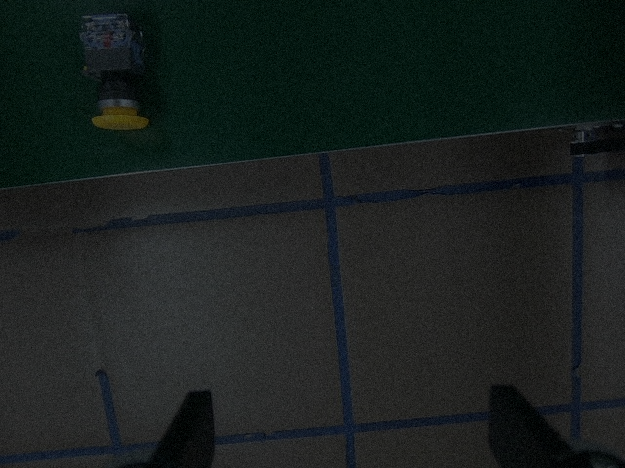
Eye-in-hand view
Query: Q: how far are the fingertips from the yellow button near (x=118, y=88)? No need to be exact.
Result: Roughly 29 centimeters.
